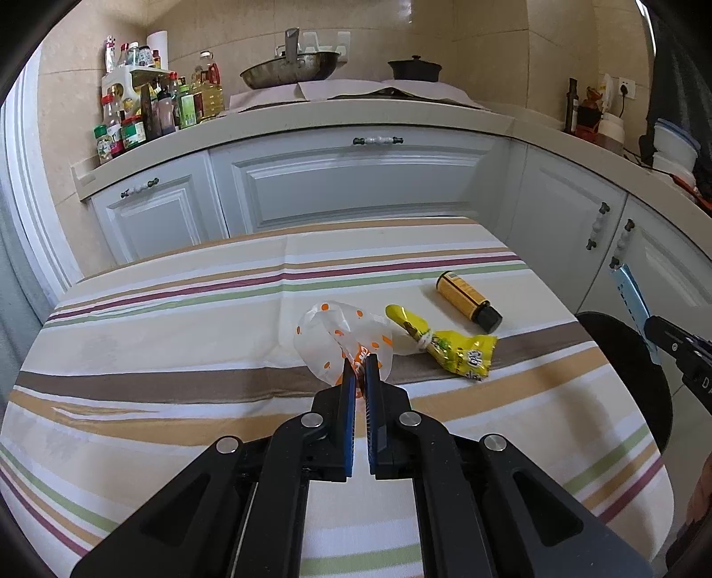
Measured from the camera, the spot at pixel [468, 184] is 691 mm away.
The spot at pixel [442, 154] has a depth from the camera of 618 mm.
From the viewpoint of this photo, the spot at pixel [162, 256] is 340 mm away.
